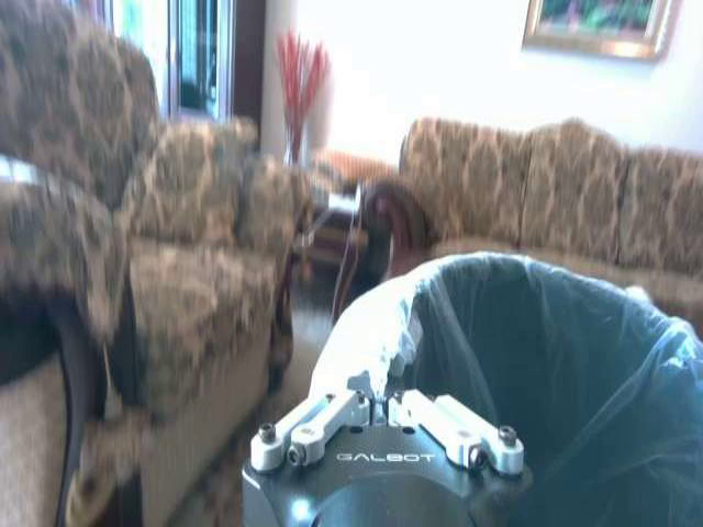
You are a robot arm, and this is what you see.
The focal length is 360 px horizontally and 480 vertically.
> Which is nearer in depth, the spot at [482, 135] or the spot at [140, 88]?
Should be the spot at [140, 88].
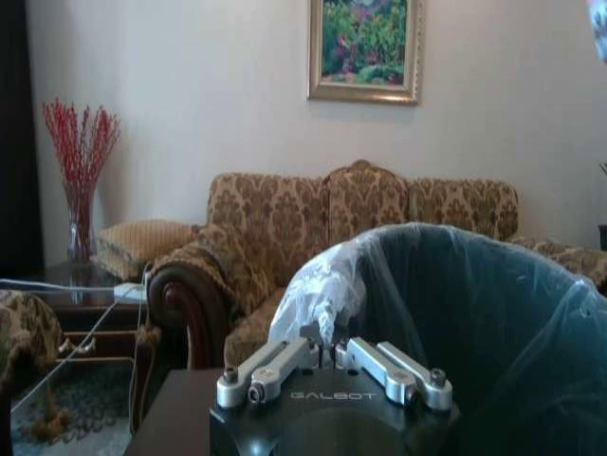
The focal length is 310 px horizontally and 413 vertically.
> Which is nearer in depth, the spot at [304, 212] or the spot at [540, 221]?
Should be the spot at [304, 212].
